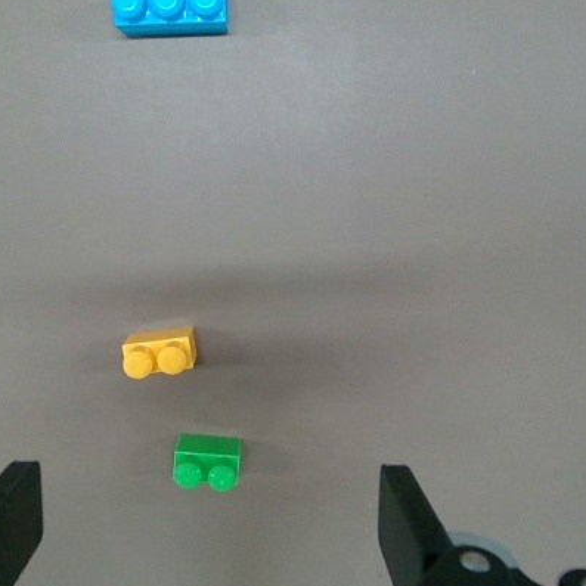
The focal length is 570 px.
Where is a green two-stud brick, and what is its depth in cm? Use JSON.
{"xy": [204, 459], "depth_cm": 54.0}
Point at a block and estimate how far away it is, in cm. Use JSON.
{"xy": [167, 9], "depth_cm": 45.7}
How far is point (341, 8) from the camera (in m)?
0.506
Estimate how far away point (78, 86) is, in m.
0.518
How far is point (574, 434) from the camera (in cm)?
58.1
